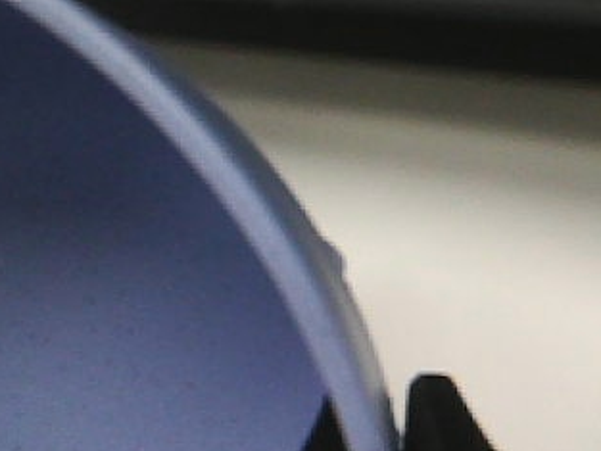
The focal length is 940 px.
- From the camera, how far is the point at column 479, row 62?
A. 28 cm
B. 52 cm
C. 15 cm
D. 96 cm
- A
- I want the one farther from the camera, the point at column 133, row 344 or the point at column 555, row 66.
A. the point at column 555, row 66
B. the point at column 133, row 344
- A
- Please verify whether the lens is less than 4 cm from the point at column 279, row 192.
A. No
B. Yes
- A
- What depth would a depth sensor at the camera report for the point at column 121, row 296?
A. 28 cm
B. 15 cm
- B
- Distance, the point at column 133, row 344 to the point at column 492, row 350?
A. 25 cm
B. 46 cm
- A
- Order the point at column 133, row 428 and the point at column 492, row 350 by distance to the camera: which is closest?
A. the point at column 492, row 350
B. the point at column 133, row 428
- B
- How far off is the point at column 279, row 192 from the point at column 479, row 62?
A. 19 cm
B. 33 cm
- A
